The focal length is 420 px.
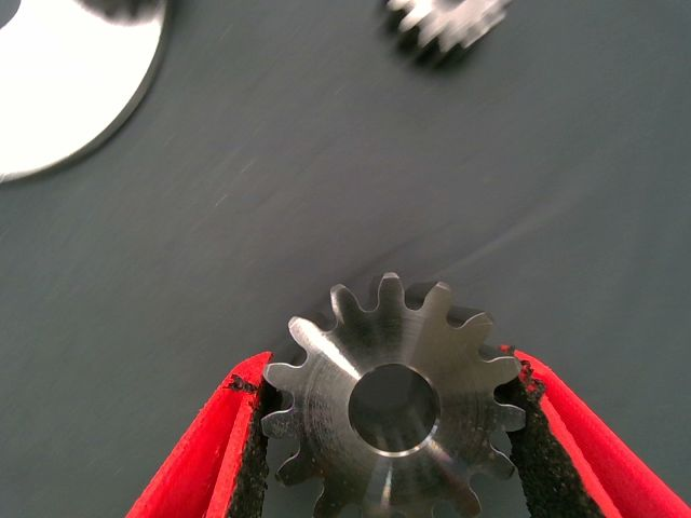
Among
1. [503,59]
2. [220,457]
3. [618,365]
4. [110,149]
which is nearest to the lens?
[220,457]

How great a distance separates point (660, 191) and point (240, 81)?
199mm

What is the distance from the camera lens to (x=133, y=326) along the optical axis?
0.496 ft

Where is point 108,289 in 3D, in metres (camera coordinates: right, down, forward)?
(-0.089, 0.013, 0.150)

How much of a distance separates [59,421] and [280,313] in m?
0.09

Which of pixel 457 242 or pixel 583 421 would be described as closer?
pixel 583 421

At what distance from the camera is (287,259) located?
164mm

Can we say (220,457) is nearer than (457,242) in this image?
Yes

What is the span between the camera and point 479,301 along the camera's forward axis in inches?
7.09

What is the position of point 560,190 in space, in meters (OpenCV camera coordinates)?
(0.094, -0.028, 0.186)

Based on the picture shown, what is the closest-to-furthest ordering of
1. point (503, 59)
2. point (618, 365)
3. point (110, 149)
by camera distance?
point (110, 149) < point (503, 59) < point (618, 365)

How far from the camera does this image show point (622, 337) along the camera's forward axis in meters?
0.20

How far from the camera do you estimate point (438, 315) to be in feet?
0.25

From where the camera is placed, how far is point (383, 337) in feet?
0.25

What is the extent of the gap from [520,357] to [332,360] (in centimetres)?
3.9

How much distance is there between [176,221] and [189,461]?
0.11 metres

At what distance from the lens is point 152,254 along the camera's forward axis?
0.15 m

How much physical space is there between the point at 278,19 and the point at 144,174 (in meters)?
0.08

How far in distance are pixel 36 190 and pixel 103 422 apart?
0.09 m

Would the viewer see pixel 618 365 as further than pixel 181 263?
Yes

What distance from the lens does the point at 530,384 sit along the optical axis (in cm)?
7.7

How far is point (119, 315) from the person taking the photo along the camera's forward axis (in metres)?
0.15

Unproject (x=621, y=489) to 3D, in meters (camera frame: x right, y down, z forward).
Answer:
(0.041, 0.036, 0.062)
